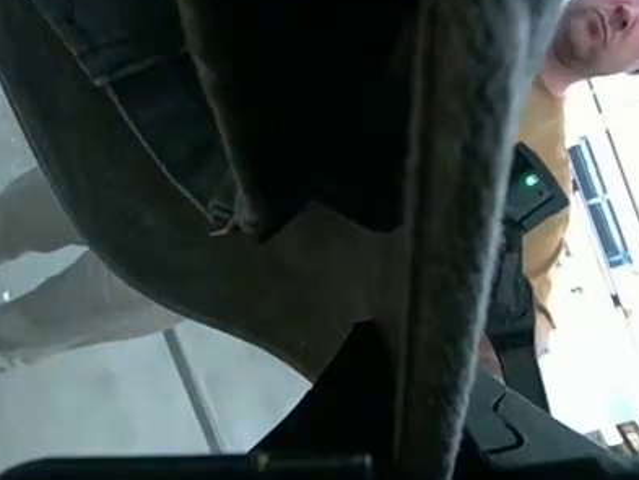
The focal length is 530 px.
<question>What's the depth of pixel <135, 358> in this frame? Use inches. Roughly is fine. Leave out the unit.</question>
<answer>80</answer>
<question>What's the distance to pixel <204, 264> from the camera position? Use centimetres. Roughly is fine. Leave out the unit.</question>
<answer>15</answer>
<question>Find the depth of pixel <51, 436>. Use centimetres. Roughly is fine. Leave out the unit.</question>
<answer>156</answer>
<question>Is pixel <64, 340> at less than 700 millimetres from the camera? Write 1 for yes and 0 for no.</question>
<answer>0</answer>
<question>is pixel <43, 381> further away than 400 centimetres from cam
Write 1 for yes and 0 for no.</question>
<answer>0</answer>
